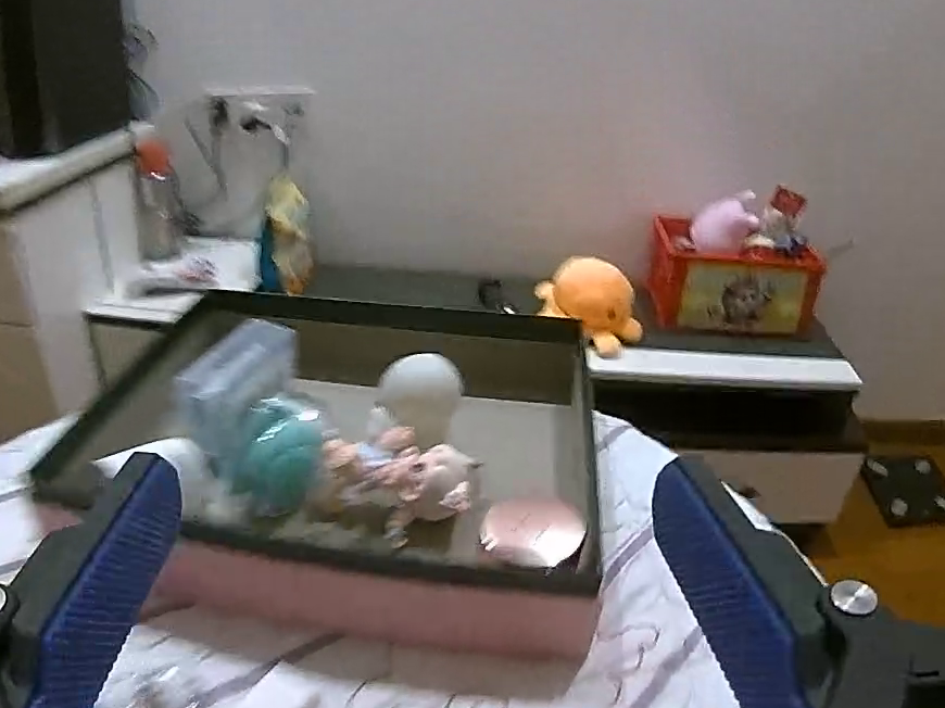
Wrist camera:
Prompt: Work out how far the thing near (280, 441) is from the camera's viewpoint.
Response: Roughly 13.4 inches

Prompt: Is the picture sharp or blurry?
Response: It is rather blurry, with soft, smeared detail on the things in the box.

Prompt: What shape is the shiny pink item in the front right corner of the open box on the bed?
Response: It is round, like a flat disc.

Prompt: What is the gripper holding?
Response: Nothing, its jaws are open.

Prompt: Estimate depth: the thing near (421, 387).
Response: Roughly 14.3 inches

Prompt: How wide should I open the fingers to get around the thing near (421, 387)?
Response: Roughly 1.8 inches

